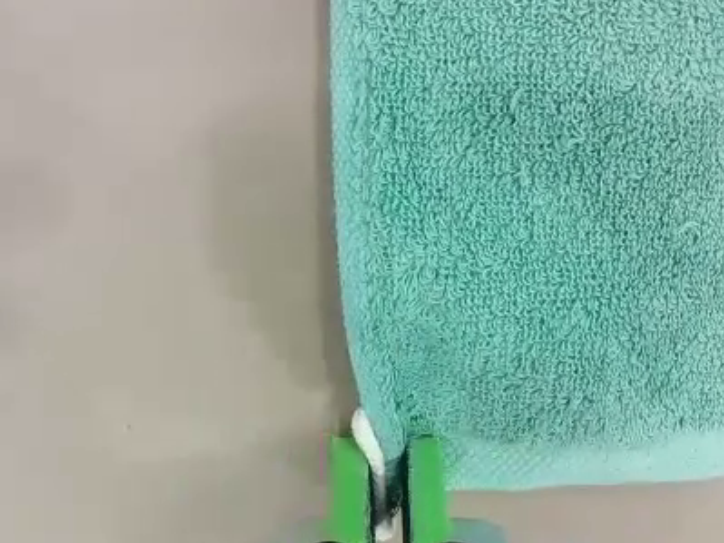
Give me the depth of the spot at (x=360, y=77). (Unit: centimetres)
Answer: Roughly 12.5 centimeters
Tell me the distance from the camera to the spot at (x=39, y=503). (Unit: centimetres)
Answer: Roughly 16.2 centimeters
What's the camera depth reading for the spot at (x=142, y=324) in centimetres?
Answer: Roughly 14.3 centimeters
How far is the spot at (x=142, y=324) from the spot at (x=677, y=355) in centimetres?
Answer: Roughly 12.6 centimeters
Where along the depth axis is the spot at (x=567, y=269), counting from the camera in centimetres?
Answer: Roughly 13.7 centimeters
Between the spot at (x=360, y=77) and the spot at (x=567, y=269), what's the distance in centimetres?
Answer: Roughly 5.9 centimeters
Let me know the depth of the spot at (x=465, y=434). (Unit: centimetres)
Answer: Roughly 15.1 centimeters
